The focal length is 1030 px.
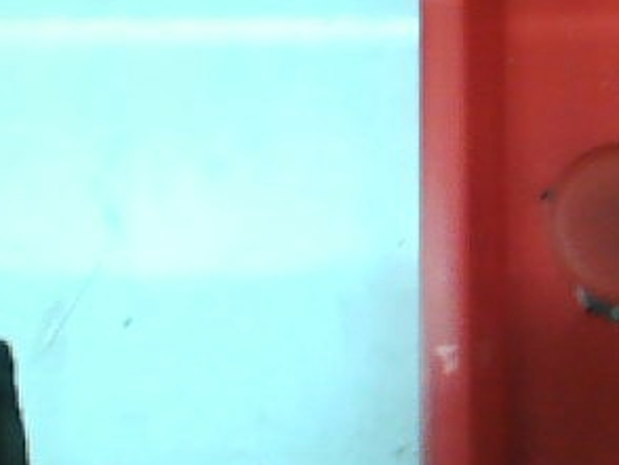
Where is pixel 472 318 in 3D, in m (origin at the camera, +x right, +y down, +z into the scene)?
(0.044, 0.023, 0.279)

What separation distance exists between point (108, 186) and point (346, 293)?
3.27 inches

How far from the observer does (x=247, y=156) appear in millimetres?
323

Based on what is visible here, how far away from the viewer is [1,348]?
0.116m

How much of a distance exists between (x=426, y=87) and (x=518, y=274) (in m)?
0.063

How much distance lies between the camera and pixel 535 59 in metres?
0.308

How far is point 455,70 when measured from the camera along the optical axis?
283 mm

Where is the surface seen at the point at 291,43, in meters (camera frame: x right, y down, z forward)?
(-0.006, -0.060, 0.324)

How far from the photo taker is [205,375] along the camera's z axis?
32.1cm

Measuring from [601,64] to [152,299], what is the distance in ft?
0.506

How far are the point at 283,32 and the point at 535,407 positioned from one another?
5.37 inches

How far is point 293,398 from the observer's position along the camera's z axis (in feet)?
1.033

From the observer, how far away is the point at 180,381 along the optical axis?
32.2cm

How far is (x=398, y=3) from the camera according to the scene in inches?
12.54

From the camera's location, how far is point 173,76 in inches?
12.98

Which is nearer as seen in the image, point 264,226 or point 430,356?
point 430,356

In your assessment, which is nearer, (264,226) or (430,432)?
(430,432)

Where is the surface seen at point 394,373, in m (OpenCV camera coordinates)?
(0.025, 0.041, 0.310)

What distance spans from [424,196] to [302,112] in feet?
0.192

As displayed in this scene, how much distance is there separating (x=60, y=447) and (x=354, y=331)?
0.096 m
